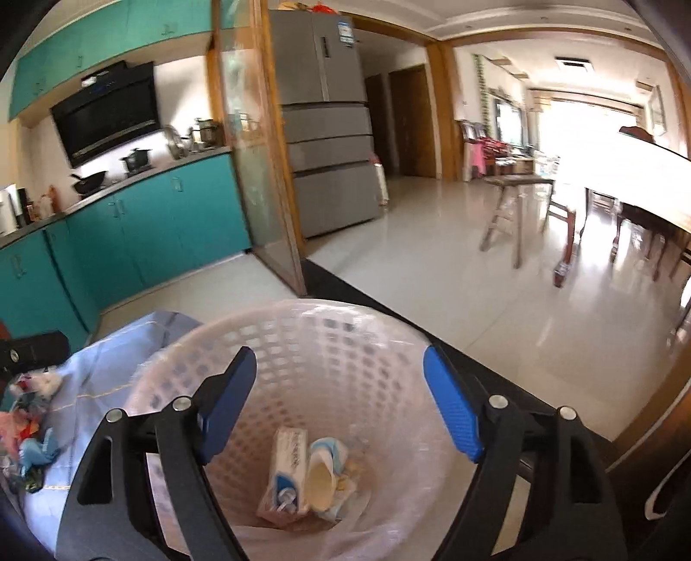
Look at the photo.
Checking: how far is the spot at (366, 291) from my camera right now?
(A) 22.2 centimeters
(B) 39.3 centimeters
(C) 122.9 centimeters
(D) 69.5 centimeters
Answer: C
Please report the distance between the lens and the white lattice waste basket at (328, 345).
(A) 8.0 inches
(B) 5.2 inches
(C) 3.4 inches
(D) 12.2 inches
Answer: D
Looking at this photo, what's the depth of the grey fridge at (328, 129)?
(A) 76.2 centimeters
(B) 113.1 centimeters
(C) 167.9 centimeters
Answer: C
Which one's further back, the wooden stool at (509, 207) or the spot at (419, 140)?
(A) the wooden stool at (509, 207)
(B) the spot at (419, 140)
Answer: B
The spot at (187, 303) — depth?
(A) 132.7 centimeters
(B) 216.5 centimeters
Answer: A
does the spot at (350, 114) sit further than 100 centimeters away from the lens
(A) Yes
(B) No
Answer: A
